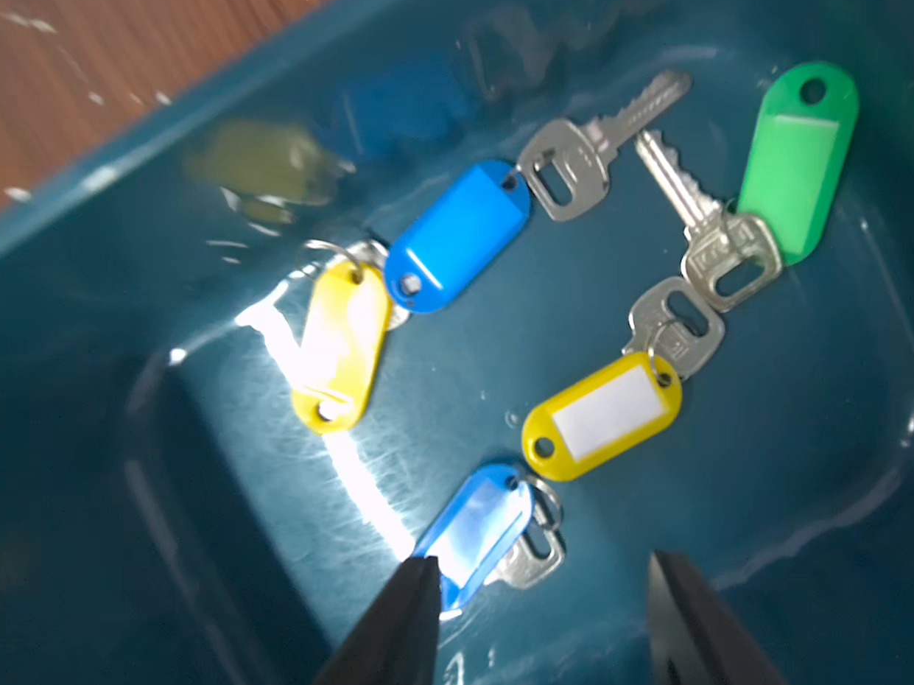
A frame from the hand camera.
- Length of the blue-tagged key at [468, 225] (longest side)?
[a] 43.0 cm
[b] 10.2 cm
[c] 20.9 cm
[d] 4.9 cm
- d
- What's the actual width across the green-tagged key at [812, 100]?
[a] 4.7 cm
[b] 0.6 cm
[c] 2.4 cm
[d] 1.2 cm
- c
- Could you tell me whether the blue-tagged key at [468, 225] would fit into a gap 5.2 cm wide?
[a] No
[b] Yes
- b
